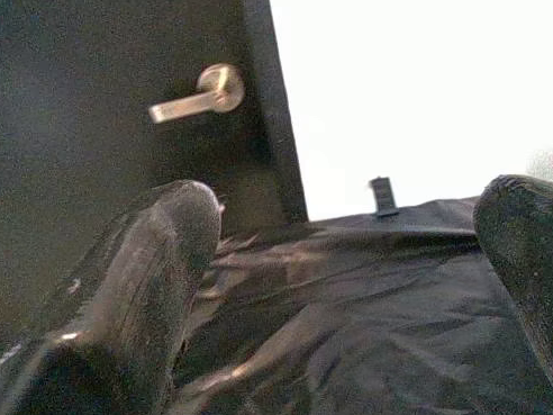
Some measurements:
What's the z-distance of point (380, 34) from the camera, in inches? 20.7
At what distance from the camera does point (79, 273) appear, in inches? 2.7
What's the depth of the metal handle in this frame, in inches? 24.7
